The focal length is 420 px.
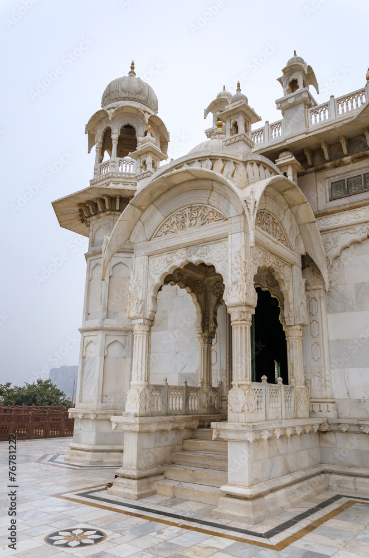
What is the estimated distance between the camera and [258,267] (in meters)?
7.08

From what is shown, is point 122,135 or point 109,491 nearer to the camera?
point 109,491

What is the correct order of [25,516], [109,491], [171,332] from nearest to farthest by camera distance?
[25,516]
[109,491]
[171,332]

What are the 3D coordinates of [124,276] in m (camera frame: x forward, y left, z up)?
(11.52, 1.67, 0.07)

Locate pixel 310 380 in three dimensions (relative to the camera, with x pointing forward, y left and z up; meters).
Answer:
(8.39, -2.53, -2.04)

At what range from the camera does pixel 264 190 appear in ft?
23.3

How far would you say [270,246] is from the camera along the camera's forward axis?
7410 millimetres

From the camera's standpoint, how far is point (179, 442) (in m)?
7.93

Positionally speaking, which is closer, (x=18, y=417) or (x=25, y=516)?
(x=25, y=516)

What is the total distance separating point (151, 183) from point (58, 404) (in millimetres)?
23487

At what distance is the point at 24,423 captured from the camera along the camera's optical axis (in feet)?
52.3

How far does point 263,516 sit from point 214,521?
665 mm

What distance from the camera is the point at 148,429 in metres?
7.16

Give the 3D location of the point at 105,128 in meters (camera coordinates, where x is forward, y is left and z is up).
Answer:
(13.40, 2.53, 4.84)

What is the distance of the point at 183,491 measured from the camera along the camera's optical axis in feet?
22.0

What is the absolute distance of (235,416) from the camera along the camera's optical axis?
6047mm

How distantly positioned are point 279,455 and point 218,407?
3.19 meters

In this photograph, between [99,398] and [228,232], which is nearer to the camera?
[228,232]

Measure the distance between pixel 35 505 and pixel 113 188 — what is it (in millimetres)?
7713

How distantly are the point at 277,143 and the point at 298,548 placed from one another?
7652mm

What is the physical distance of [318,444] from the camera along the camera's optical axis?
7.91m

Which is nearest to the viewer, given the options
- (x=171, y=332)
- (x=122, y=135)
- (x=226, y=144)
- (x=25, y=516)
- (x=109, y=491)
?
(x=25, y=516)

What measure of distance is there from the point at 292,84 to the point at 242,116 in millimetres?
1808
